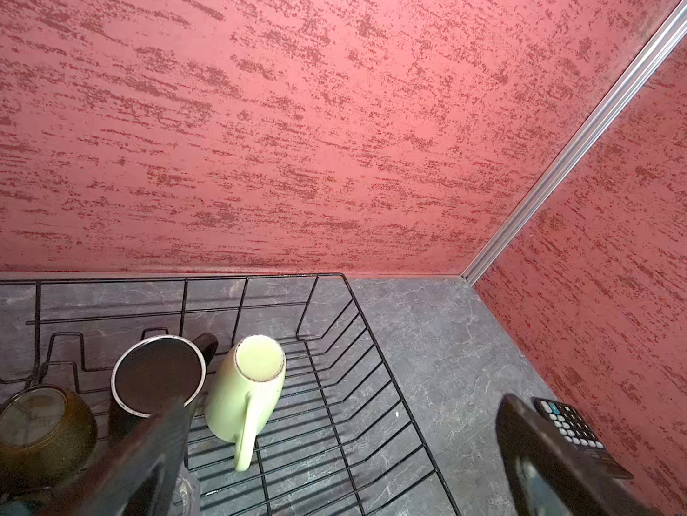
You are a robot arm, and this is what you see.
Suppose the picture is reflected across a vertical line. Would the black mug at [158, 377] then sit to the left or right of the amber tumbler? Left
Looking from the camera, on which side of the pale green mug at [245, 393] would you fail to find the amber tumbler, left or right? Right
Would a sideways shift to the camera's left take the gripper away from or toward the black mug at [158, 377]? Toward
